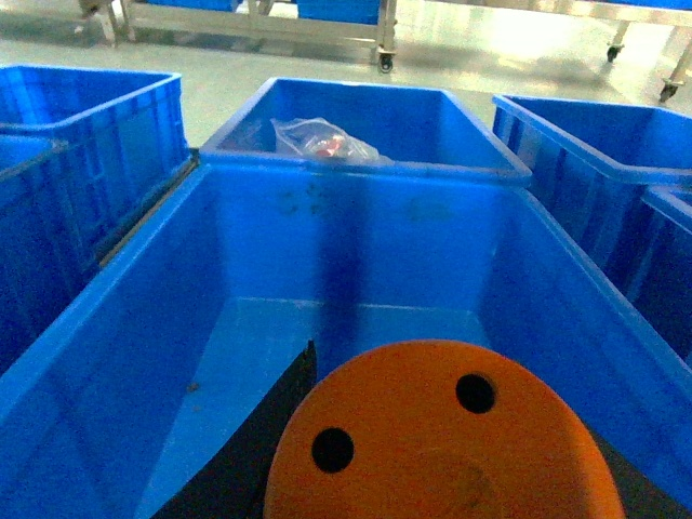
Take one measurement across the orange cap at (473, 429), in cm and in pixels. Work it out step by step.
Actual span ≈ 4.9 cm
Endpoints: (285, 429), (587, 429)
Span in the image = 587 - 285 = 302 px
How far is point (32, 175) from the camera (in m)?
0.399
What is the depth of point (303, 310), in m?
0.487
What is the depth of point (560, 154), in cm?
59.2
